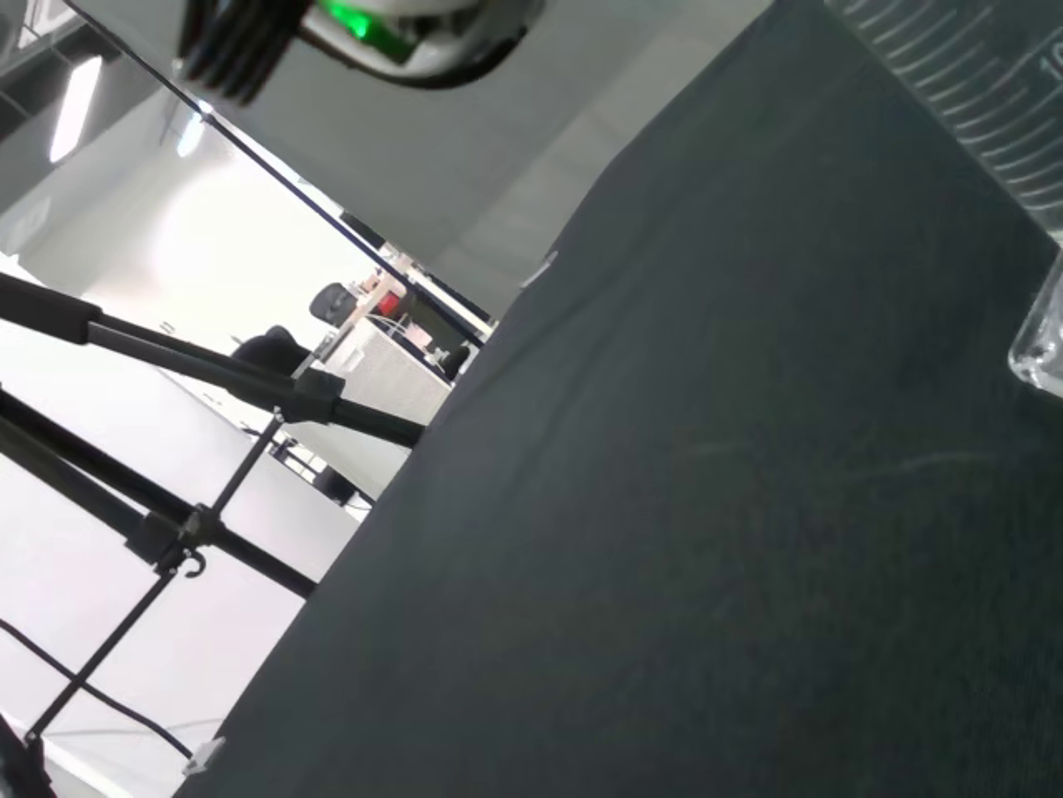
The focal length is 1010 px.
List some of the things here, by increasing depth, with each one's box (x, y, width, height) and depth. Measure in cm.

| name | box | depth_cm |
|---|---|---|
| clear plastic container | [824, 0, 239, 397] | 13.4 |
| black tripod | [0, 274, 424, 511] | 79.0 |
| white desk | [286, 319, 164, 180] | 242.3 |
| black office chair | [309, 283, 48, 45] | 564.1 |
| ceiling light | [50, 57, 53, 106] | 613.4 |

